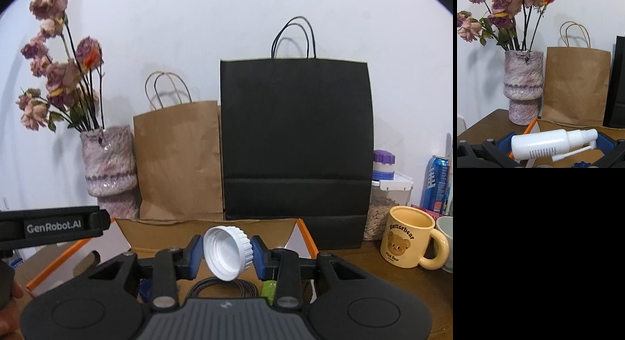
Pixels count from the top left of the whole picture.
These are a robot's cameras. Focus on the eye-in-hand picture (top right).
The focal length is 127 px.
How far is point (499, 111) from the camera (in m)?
0.494
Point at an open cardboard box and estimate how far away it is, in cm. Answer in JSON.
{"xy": [623, 134], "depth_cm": 30.3}
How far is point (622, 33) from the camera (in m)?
0.347
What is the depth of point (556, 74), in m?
0.396
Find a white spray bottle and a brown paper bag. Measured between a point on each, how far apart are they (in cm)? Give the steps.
White spray bottle: at (543, 143), depth ≈ 11.6 cm
Brown paper bag: at (576, 85), depth ≈ 37.6 cm
Gap in the image plane ≈ 11.4 cm
Depth gap = 37.6 - 11.6 = 26.0 cm
Straight-line distance = √(gap in the image plane² + depth gap²) = √(11.4² + 26.0²) = 28.4 cm
